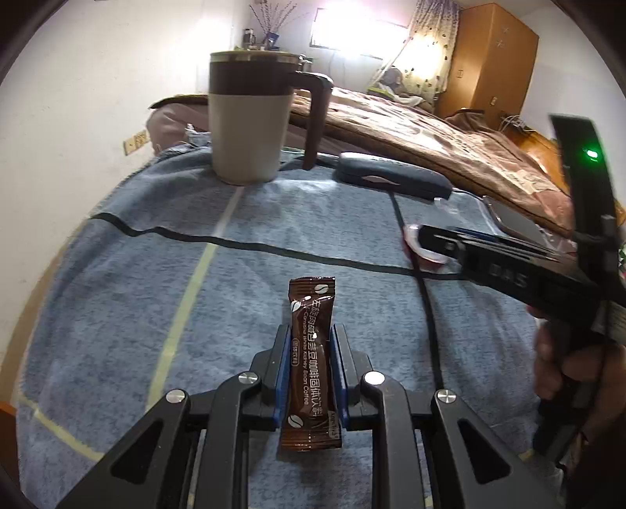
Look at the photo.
Q: Check whether the distance from the camera to the blue cloth near (157, 274) exceeds 61mm. (yes/no)
A: yes
Q: i need the depth for point (212, 345)
Use millimetres. Roughly is fine.
A: roughly 115mm
Q: How far off is point (482, 158) from whoever took this picture (millimetres)? Roughly is fine.
A: roughly 919mm
Q: Checking: how far is the brown coffee sachet near (311, 352) from my camera right now (millimetres)? Roughly is fine.
A: roughly 107mm
Q: Which of these two is further from the camera: point (211, 383), point (348, 271)?
A: point (348, 271)
Q: how far away is point (438, 168) from the camera in this shot
Use millimetres. Roughly is fine.
A: roughly 537mm
